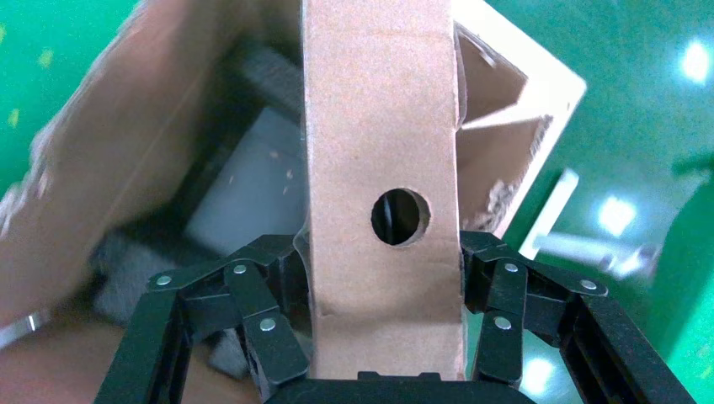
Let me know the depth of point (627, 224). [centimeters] 58.6
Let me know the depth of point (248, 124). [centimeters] 47.0
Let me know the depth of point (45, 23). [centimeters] 41.7
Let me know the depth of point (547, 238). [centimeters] 56.7
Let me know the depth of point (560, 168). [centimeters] 55.5
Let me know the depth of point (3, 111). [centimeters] 41.9
